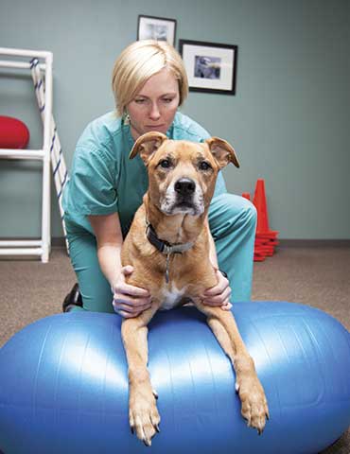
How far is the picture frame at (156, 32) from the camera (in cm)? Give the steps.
Edges: (137, 27), (176, 32)
Real size ≈ 38.1 cm
Size in the image = √((176 - 137)² + (32 - 27)²) = 39 px
Focal length ≈ 430 px
Depth = focal length × real size / size in the image = 430 × 38.1 / 39 = 420.1 cm
